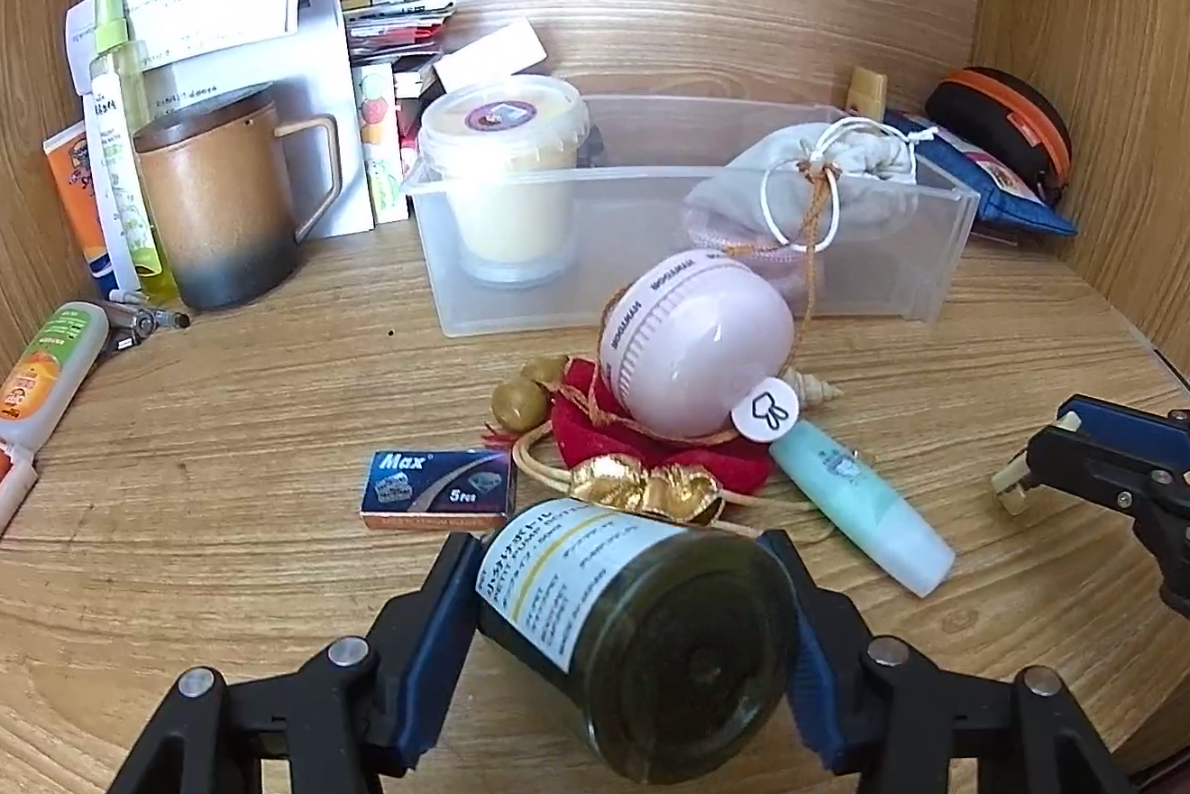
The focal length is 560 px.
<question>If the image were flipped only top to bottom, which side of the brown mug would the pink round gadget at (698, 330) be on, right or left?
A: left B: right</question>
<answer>B</answer>
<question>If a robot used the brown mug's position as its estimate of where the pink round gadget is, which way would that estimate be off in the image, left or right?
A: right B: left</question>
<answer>B</answer>
